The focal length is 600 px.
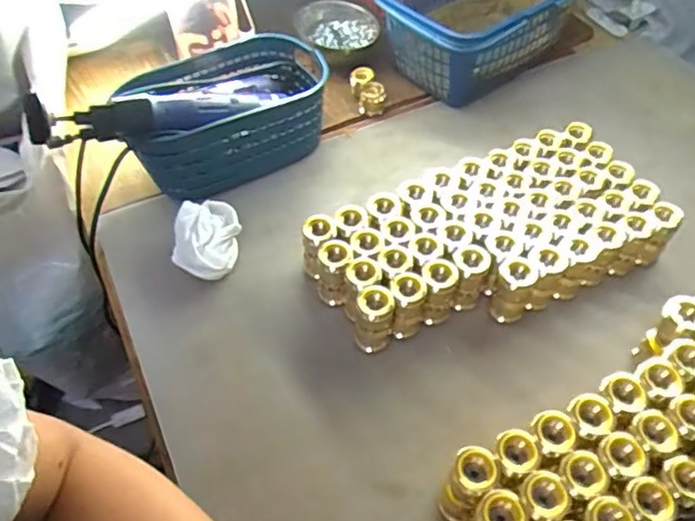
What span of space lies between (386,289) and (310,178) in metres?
0.216

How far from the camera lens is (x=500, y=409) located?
1.649 ft

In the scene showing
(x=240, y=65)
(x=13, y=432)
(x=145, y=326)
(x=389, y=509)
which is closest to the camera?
(x=13, y=432)

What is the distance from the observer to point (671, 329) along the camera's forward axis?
1.598ft

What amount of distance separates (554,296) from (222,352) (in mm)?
317

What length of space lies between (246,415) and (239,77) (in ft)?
1.258

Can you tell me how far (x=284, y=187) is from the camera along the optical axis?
0.667 metres

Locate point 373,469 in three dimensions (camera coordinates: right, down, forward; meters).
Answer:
(0.021, 0.163, 0.468)

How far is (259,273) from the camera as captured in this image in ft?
1.957

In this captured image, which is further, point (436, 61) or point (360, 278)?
point (436, 61)

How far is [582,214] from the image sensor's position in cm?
56.8

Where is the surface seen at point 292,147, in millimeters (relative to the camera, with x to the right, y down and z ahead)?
(-62, -127, 671)

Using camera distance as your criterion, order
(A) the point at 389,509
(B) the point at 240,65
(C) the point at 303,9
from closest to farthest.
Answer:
(A) the point at 389,509, (B) the point at 240,65, (C) the point at 303,9

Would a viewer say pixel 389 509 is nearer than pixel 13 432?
No

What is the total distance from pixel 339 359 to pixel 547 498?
211 millimetres

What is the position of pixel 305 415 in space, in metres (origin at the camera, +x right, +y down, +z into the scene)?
(-0.035, 0.128, 0.494)

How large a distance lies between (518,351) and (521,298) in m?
0.048

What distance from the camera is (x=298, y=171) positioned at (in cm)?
67.9

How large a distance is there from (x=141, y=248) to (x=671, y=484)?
52.0 cm

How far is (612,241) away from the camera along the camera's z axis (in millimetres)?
549

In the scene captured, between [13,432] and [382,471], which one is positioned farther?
[382,471]

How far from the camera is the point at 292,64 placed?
0.708 m

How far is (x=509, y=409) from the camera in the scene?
50.3cm
